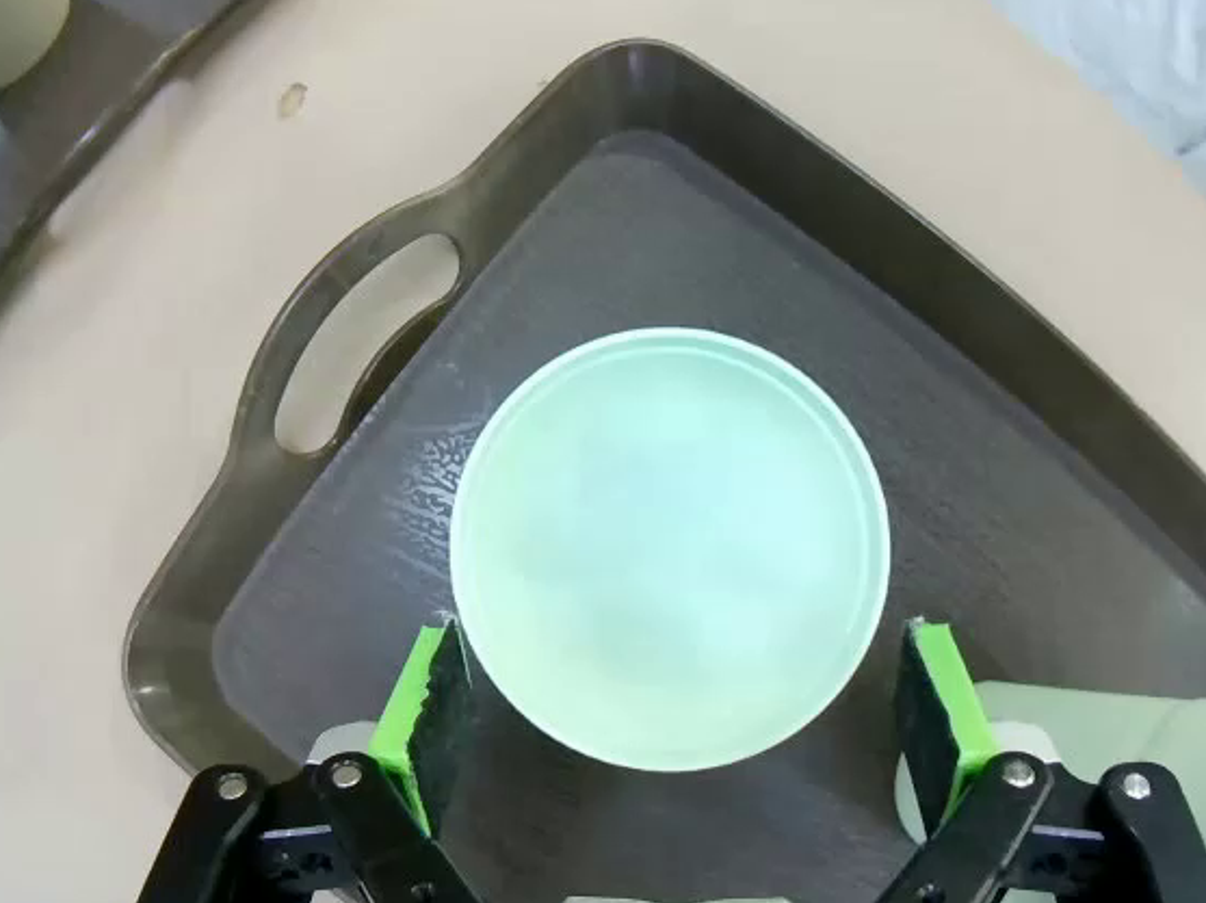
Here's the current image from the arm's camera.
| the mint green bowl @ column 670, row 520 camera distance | 8.6 inches |
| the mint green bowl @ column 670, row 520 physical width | 4.4 inches |
